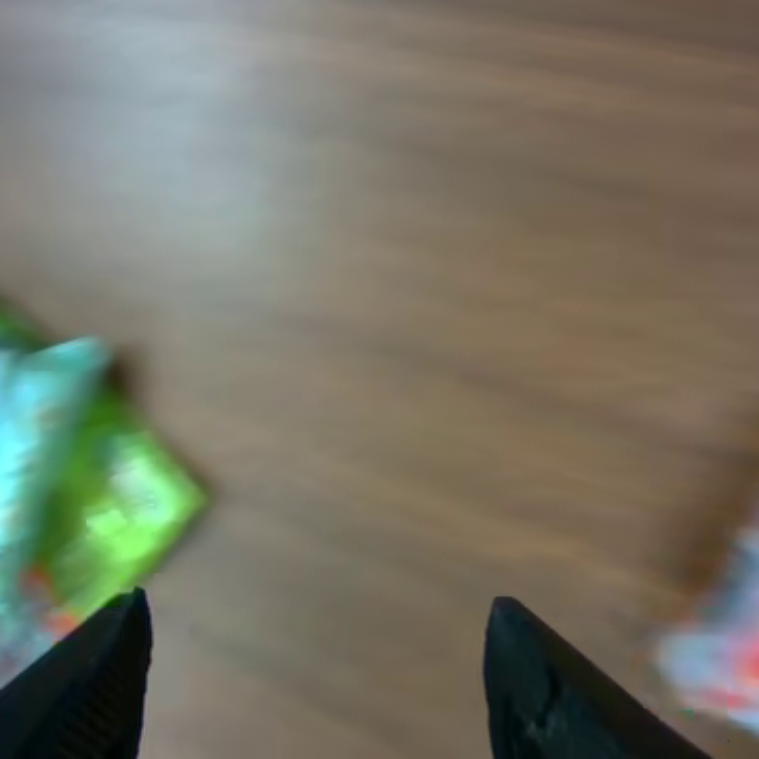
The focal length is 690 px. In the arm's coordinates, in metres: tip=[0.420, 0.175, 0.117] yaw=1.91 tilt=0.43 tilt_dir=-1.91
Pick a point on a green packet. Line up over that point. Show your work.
Green packet: pixel (127, 498)
Where the gripper would land: (455, 427)
Offset right in the picture ≈ -0.115 m
Offset up in the picture ≈ -0.036 m
Picture right, in the arm's axes = (cos(yaw), sin(yaw)) = (cos(1.91), sin(1.91)) = (-0.333, 0.943)
Picture up, in the arm's axes = (-sin(yaw), cos(yaw)) = (-0.943, -0.333)
Move = offset right × picture right + offset up × picture up = -0.115 × (-0.333, 0.943) + (-0.036) × (-0.943, -0.333) = (0.072, -0.096) m
Goal = tip + move = (0.420, 0.175) + (0.072, -0.096) = (0.492, 0.079) m
Length of the move = √(0.072² + (-0.096)²) = 0.120 m
Lined up before the move (within 0.02 m)? 0.120 ≥ 0.02, so no
